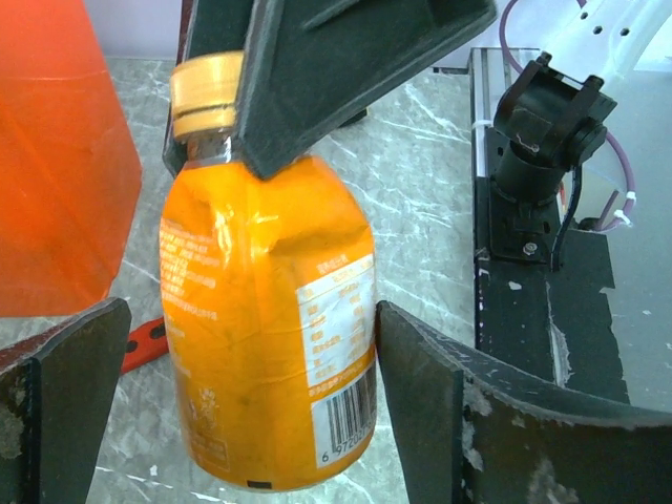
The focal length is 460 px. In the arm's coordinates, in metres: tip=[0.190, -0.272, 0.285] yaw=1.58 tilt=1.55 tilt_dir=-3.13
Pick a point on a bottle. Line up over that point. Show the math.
Bottle: pixel (268, 246)
Where the gripper would land: (250, 308)
Error right in the picture: about 0.011 m
Error up in the picture: about -0.010 m (measured in the arm's xy plane; from this camera angle, the point appears above the landing spot)
Picture right, in the arm's axes = (cos(yaw), sin(yaw)) = (cos(1.58), sin(1.58)) = (-0.009, 1.000)
Picture up, in the arm's axes = (-sin(yaw), cos(yaw)) = (-1.000, -0.009)
Move = error right * picture right + error up * picture up = 0.011 * (-0.009, 1.000) + (-0.010) * (-1.000, -0.009) = (0.010, 0.011) m
New position = tip + move = (0.190, -0.272) + (0.010, 0.011) = (0.200, -0.261) m
Length of the move = sqrt(0.010^2 + 0.011^2) = 0.015 m
Lined up to begin with (within 0.02 m)? 0.015 < 0.02, so yes
